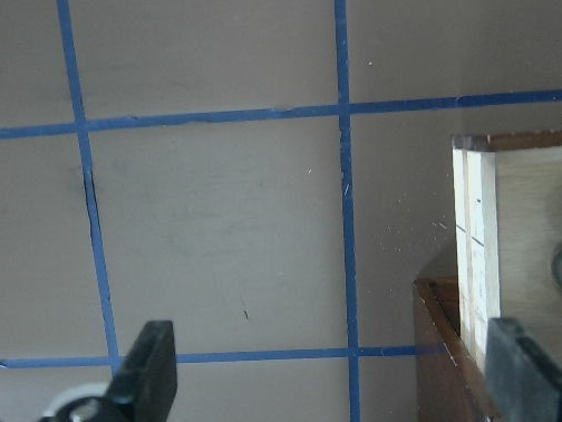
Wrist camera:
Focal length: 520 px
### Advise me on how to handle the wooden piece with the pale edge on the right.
Grip it gently by its edge and move it slowly so it doesn't knock against the brown wood beside it.

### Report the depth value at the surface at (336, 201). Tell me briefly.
Depth: 483 millimetres.

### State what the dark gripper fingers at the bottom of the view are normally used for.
They are used for grasping and holding objects.

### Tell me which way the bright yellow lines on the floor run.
The lines are blue, and they cross in a grid.

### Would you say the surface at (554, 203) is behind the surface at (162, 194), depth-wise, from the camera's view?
no

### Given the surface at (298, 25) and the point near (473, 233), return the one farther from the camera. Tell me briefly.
The surface at (298, 25) lies farther out.

